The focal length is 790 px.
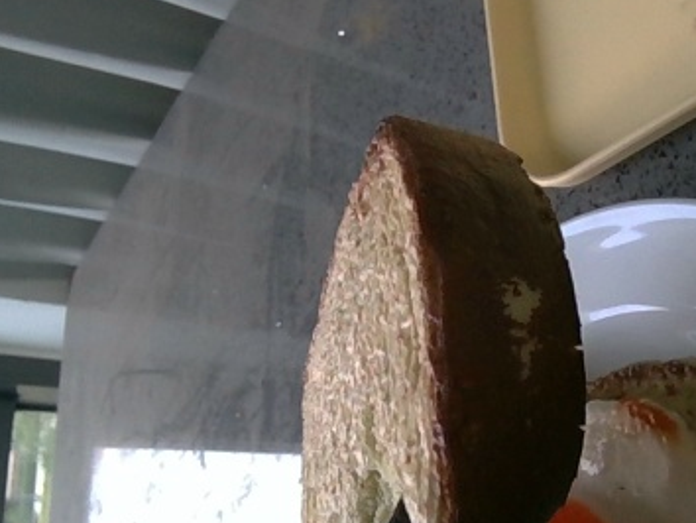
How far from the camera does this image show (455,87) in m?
0.347

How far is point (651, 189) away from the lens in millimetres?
233

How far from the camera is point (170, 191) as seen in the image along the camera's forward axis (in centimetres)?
75.7

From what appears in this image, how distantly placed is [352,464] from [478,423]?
0.060 meters

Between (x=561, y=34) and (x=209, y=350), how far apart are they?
38.4cm

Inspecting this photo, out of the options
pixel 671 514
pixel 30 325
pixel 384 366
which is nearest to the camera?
pixel 384 366

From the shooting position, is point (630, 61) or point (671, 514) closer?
point (671, 514)

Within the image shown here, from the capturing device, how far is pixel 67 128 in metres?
0.850

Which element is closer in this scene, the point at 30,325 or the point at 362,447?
the point at 362,447

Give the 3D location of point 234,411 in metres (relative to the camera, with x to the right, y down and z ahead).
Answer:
(-0.075, 0.101, 0.524)

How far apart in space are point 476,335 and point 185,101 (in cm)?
72.4

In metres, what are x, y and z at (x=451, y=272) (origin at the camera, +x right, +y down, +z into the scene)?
(0.011, 0.001, 0.079)

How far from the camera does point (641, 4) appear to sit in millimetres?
250

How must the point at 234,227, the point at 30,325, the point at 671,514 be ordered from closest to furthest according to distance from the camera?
1. the point at 671,514
2. the point at 234,227
3. the point at 30,325

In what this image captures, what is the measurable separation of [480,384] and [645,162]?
0.185 meters

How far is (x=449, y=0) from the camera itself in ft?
1.189

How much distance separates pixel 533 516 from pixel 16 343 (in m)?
1.343

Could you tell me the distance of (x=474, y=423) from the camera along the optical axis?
0.074 meters

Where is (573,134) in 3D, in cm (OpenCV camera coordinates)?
(7.7, -4.3, 26.7)

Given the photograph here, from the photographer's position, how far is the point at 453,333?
3.00 inches

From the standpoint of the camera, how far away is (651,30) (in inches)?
9.56

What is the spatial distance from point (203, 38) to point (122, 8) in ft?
0.241

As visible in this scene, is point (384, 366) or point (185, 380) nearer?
point (384, 366)
